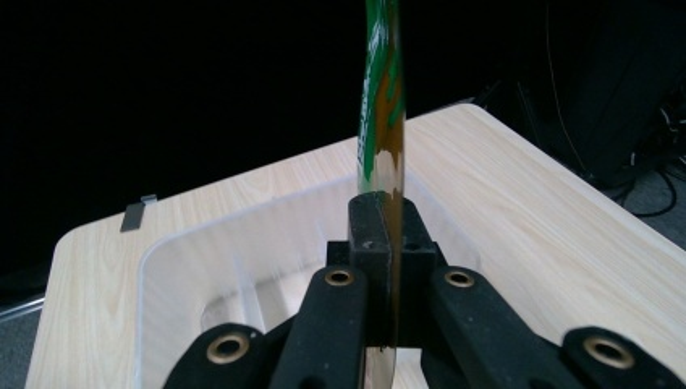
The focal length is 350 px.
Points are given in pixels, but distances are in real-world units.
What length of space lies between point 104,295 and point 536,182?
499mm

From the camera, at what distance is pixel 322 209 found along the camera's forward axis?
32.9 centimetres

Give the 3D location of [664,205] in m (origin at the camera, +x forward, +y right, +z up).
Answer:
(1.240, 1.147, -0.033)

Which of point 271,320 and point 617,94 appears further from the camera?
point 617,94

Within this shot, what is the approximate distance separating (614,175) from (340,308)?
143.6cm

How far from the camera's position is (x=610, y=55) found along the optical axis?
3.357ft

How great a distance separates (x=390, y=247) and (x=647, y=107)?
4.236 ft

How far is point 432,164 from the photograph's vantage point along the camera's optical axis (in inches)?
18.22

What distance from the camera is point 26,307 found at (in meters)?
1.089

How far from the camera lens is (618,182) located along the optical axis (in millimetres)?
1212

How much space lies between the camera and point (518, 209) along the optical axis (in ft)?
1.301

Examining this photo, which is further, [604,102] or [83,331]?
[604,102]

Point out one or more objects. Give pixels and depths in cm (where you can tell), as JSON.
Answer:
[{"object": "container", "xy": [203, 268], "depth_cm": 31.5}, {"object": "snack bag", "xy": [382, 104]}]

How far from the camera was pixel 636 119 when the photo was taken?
1038mm

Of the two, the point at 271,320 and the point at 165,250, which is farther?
the point at 271,320

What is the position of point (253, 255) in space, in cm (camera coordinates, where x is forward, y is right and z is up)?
(32.9, -8.3, -5.6)

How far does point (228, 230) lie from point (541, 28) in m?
1.269

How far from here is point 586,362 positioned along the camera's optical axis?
5.2 centimetres
